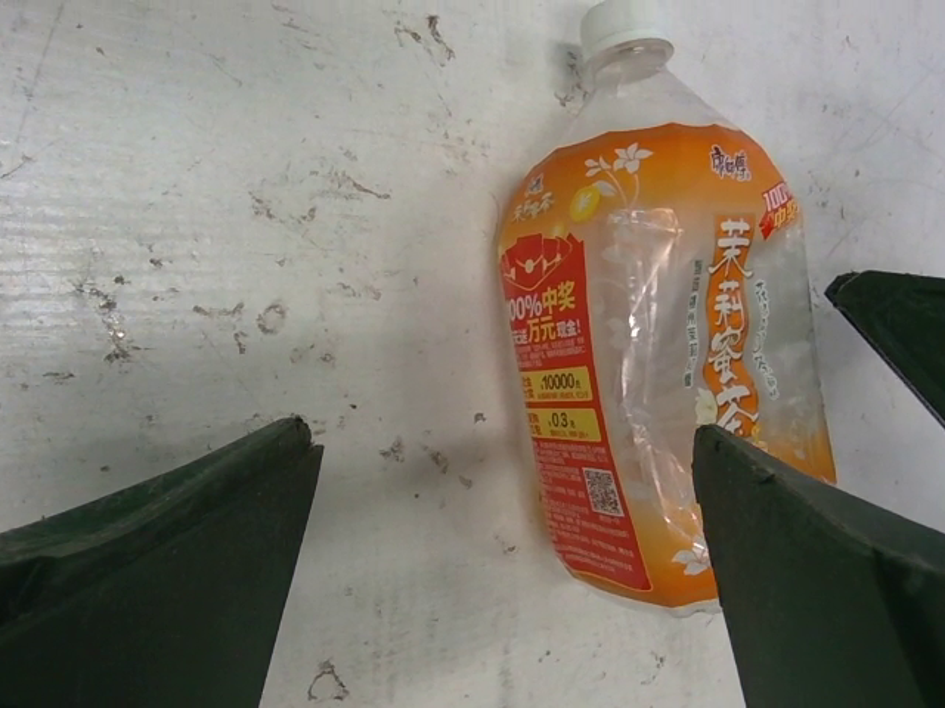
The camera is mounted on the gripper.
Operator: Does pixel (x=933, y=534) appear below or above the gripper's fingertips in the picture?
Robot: below
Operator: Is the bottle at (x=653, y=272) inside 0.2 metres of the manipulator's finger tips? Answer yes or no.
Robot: yes
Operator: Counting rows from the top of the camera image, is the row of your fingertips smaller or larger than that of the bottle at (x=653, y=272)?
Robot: larger
